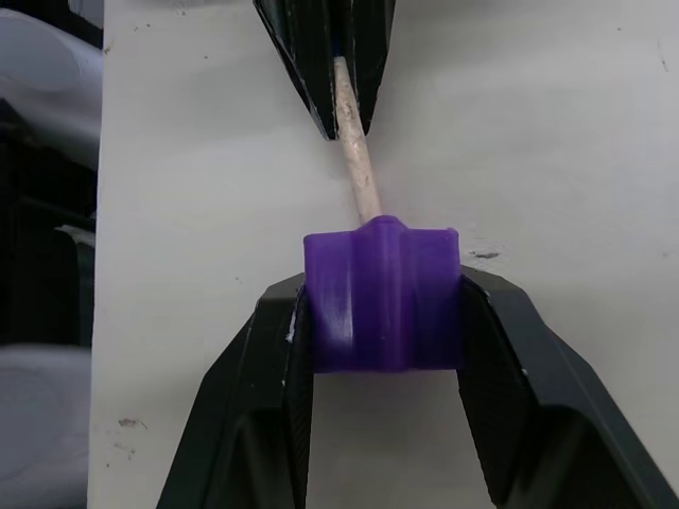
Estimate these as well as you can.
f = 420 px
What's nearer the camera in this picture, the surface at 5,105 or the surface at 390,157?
the surface at 390,157
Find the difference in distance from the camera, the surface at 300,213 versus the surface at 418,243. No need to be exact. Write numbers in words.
one inch
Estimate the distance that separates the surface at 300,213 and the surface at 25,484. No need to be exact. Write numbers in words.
eight inches
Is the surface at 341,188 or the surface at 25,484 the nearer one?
the surface at 341,188
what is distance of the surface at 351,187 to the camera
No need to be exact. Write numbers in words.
four inches
